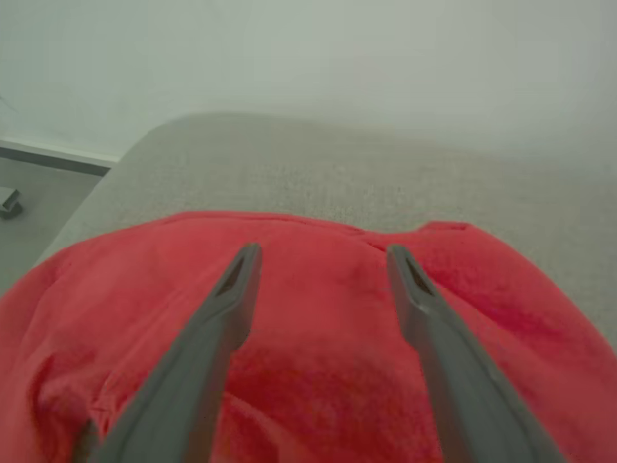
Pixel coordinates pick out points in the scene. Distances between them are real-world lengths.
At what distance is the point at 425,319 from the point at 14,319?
0.223 meters

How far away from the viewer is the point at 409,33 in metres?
0.323

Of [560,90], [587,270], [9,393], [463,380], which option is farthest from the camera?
[560,90]

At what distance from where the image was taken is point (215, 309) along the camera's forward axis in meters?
0.080

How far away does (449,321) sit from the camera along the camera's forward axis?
3.09 inches

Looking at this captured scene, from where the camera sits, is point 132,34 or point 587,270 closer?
point 587,270

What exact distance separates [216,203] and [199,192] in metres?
0.026

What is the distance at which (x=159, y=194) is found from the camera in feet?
0.941

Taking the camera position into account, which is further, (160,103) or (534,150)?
(160,103)

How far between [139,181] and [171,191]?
0.041 m

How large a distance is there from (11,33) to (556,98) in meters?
0.723

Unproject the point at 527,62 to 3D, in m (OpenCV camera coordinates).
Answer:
(0.232, -0.178, 0.317)

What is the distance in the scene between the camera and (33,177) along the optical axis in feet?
2.302

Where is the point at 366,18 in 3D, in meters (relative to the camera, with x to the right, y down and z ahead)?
(0.060, -0.225, 0.321)

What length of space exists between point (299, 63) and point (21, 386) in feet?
1.238

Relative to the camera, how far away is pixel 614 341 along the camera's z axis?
190mm

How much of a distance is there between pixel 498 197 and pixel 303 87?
0.857 feet

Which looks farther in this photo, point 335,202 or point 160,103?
point 160,103

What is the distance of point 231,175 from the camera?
30.6 cm

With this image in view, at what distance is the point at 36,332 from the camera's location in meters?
0.169

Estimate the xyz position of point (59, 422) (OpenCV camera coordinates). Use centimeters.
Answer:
(-11.0, 8.5, 13.6)

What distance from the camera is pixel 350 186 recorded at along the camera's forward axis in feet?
0.965

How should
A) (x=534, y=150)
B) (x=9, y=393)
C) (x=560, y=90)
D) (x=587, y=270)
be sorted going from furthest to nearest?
1. (x=534, y=150)
2. (x=560, y=90)
3. (x=587, y=270)
4. (x=9, y=393)
